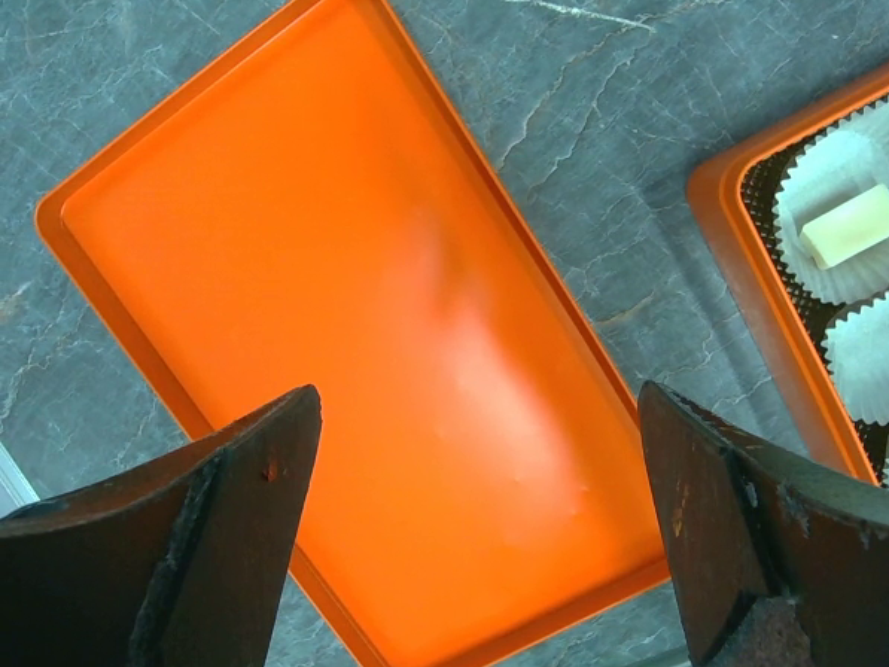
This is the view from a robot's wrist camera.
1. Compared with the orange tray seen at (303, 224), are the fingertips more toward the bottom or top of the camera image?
The fingertips are closer to the bottom edge than the orange tray seen at (303, 224).
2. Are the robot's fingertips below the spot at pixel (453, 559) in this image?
No.
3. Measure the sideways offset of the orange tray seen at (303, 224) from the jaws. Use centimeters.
Close to 8.6 cm to the left.
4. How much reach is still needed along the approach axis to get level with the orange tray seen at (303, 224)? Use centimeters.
About 13.6 cm along the axis.
